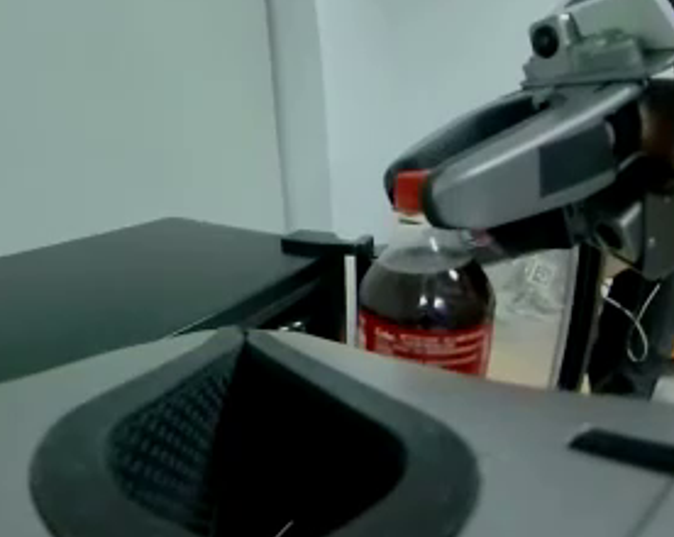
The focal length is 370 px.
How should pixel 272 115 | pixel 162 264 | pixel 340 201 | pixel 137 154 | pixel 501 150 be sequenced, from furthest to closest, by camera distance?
pixel 340 201 → pixel 272 115 → pixel 137 154 → pixel 162 264 → pixel 501 150

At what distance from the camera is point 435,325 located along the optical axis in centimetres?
15.5

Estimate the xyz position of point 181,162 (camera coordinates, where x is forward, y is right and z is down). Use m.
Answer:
(0.997, -0.458, -0.303)

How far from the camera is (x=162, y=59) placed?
0.846m

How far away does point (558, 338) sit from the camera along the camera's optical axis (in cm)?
60.0

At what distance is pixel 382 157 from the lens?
190.7cm

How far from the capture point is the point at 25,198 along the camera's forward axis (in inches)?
24.10

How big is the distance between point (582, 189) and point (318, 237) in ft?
1.084

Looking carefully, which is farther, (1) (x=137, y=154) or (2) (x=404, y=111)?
(2) (x=404, y=111)

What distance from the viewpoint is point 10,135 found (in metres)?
0.542

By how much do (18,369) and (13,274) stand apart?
233 mm

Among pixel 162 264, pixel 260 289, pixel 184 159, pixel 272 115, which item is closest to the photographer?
pixel 260 289

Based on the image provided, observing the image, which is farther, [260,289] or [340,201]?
[340,201]

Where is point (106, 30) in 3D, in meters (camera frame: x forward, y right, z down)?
(0.665, -0.570, -0.578)

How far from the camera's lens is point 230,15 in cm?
104.7

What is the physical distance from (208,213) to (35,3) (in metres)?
0.800

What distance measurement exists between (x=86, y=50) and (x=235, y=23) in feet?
2.075

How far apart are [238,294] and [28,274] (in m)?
0.266

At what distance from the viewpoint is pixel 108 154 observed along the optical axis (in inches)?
30.45

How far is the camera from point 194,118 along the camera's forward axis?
1.004 m

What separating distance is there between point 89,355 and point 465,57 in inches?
90.26

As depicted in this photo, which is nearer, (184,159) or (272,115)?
(184,159)

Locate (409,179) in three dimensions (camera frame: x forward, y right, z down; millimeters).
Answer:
(158, 32, -37)
